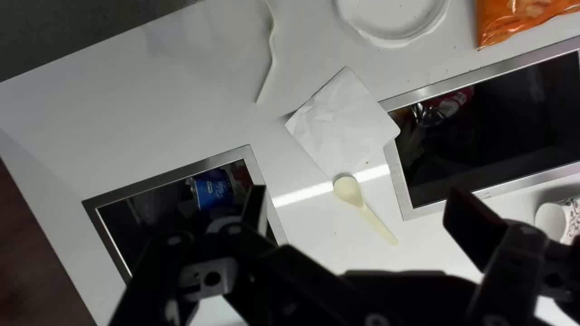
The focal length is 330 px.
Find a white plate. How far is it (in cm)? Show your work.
Pixel: (391, 21)
Endpoints: (349, 23), (439, 23)
Size in the image = 439 - 349 = 90 px
Physical size: about 11.3 cm
Distance from the camera = focal length * physical size / size in the image = 330 * 11.3 / 90 = 41.4 cm
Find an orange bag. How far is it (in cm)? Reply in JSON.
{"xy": [506, 16], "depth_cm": 39.8}
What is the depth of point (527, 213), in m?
0.492
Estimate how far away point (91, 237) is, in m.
0.544
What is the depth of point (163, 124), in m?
0.485
